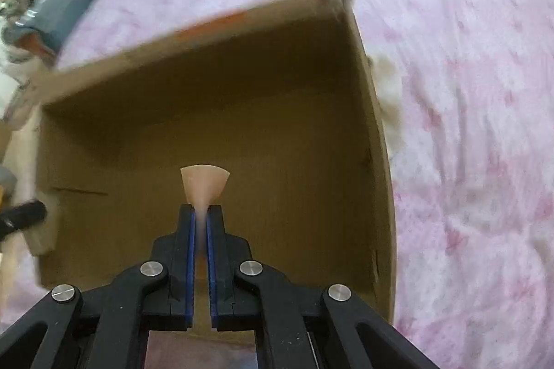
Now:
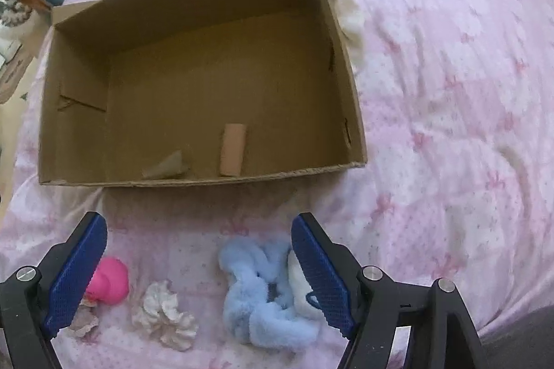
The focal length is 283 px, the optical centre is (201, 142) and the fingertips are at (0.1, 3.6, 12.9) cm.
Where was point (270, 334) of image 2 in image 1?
out of view
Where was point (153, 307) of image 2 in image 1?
out of view
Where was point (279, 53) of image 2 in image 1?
[306, 140]
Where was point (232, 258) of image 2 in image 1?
out of view
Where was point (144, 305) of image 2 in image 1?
out of view
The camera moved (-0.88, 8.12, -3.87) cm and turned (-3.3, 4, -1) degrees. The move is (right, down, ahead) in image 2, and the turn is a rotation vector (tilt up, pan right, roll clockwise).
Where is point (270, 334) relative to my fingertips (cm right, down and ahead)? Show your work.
Same point in image 1: out of view, so can't triangulate
Estimated depth ~ 14.4 cm
Right of the camera ~ 4.3 cm
Down from the camera ~ 12.0 cm
From the fingertips = (right, down, depth) - fingertips = (4.3, 12.0, 14.4) - (0.1, 3.6, 12.9) = (4.2, 8.4, 1.5) cm
Would closing now pinch that exact spot? no
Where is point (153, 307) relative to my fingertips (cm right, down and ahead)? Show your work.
Same point in image 1: out of view, so can't triangulate
Estimated depth ~ 19.8 cm
Right of the camera ~ -3.8 cm
Down from the camera ~ 13.3 cm
From the fingertips = (right, down, depth) - fingertips = (-3.8, 13.3, 19.8) - (0.1, 3.6, 12.9) = (-3.9, 9.7, 6.9) cm
Would closing now pinch that exact spot? no
